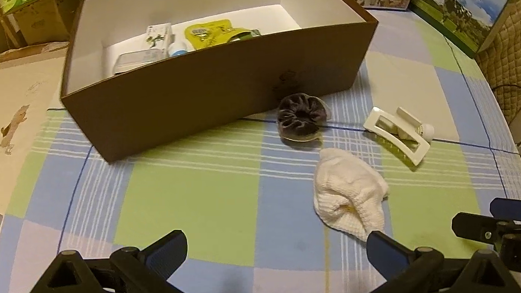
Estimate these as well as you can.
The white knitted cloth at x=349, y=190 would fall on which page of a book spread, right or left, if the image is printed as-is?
Right

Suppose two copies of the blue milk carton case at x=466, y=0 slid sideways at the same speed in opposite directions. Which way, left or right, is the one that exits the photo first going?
Right

